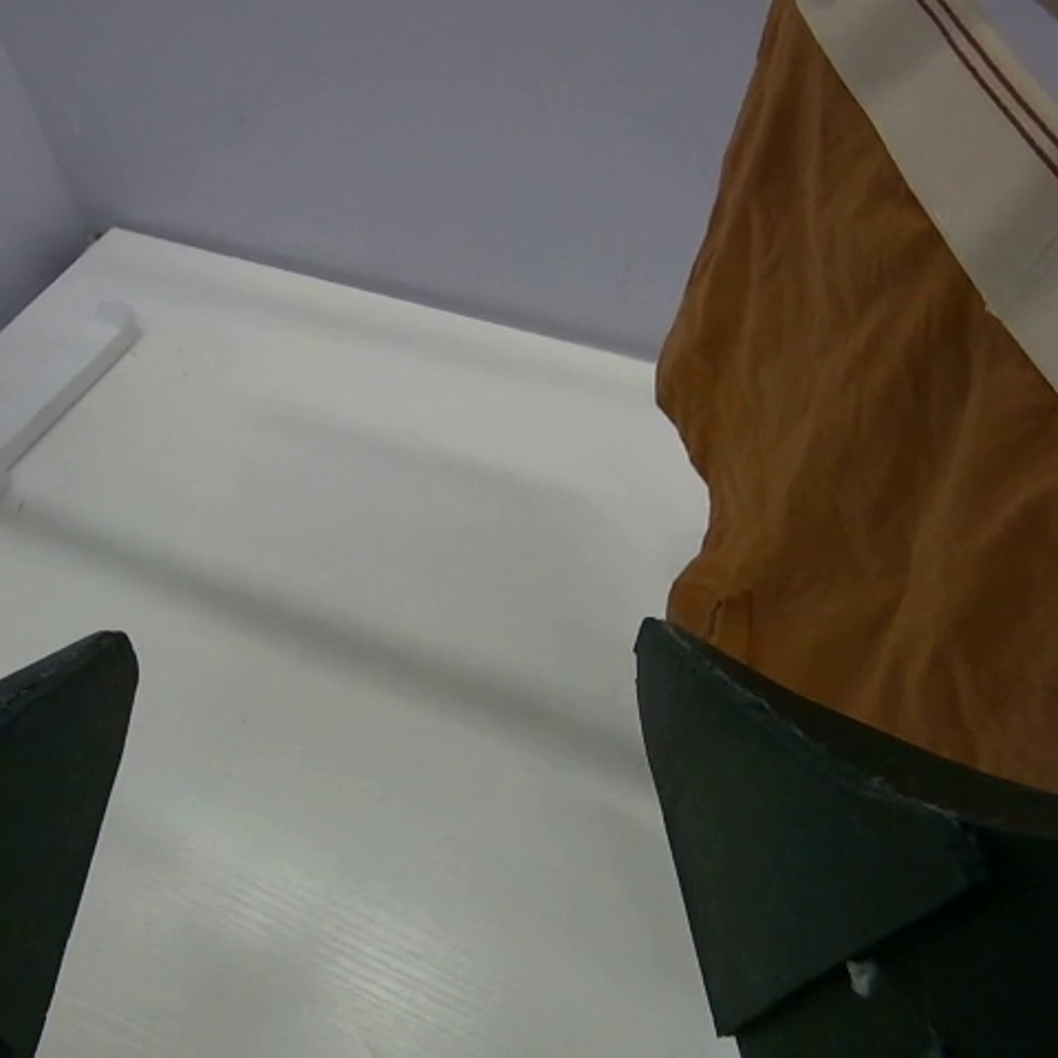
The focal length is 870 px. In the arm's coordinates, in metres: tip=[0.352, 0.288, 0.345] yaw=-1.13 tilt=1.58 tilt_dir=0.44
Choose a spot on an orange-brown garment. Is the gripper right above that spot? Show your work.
Orange-brown garment: pixel (836, 589)
Spot straight below the gripper: (482, 1030)
Error right in the picture ≈ 0.128 m
Error up in the picture ≈ 0.082 m
Picture right, in the arm's axes = (cos(yaw), sin(yaw)) = (cos(-1.13), sin(-1.13)) = (0.427, -0.904)
Picture up, in the arm's axes = (-sin(yaw), cos(yaw)) = (0.904, 0.427)
Move = error right · picture right + error up · picture up = 0.128 · (0.427, -0.904) + 0.082 · (0.904, 0.427) = (0.129, -0.081) m
Goal = tip + move = (0.352, 0.288) + (0.129, -0.081) = (0.481, 0.207) m
Distance to move = √(0.129² + (-0.081)²) = 0.152 m
Lined up (within 0.02 m)? 0.152 ≥ 0.02, so no
